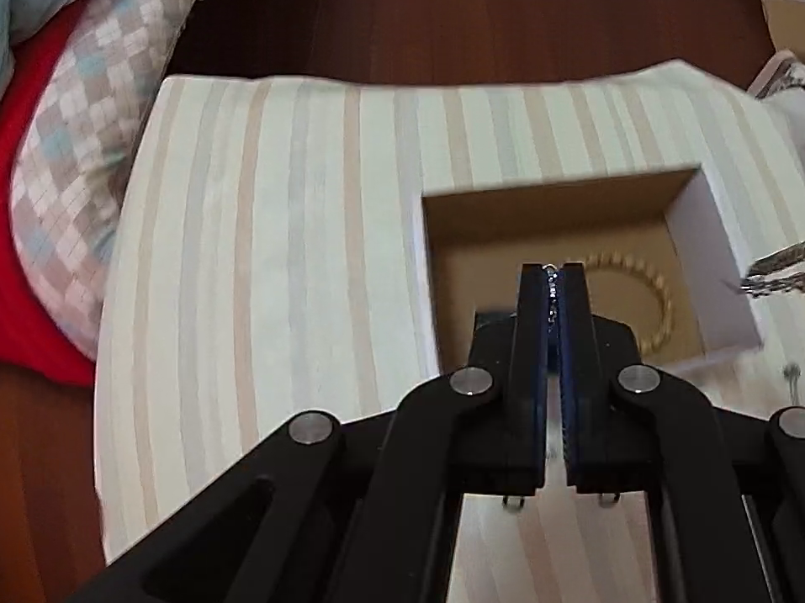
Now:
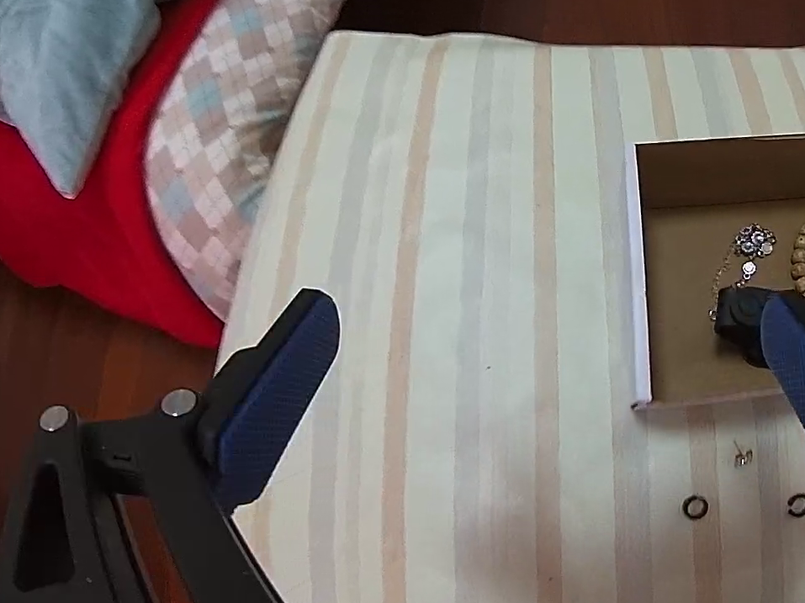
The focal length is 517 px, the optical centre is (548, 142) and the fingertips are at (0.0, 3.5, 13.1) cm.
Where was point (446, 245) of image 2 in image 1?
[274, 279]
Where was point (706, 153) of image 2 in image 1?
[489, 198]
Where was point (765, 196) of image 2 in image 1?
[556, 227]
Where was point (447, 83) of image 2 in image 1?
[268, 126]
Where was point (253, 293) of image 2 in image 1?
[115, 329]
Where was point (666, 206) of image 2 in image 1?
[464, 239]
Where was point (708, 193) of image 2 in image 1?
[501, 227]
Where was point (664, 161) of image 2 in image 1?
[451, 207]
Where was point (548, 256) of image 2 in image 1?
[360, 286]
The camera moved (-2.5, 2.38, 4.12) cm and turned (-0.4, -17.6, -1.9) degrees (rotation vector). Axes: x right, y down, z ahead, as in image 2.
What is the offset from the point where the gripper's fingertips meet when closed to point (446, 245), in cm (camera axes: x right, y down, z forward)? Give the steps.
Same point in image 1: (274, 279)
Lens distortion: too large to triangulate
Depth by eye ≈ 30.0 cm
Right of the camera ≈ -6.1 cm
Down from the camera ≈ 6.2 cm
From the fingertips = (right, down, depth) - fingertips = (-6.1, 6.2, 30.0) - (0.0, 3.5, 13.1) = (-6.1, 2.7, 16.9) cm
Between the fingers? no
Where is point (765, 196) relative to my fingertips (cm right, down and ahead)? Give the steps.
Same point in image 1: (556, 227)
Lens distortion: too large to triangulate
Depth by eye ≈ 28.6 cm
Right of the camera ≈ 12.8 cm
Down from the camera ≈ 3.2 cm
From the fingertips = (right, down, depth) - fingertips = (12.8, 3.2, 28.6) - (0.0, 3.5, 13.1) = (12.8, -0.3, 15.5) cm
Between the fingers? no
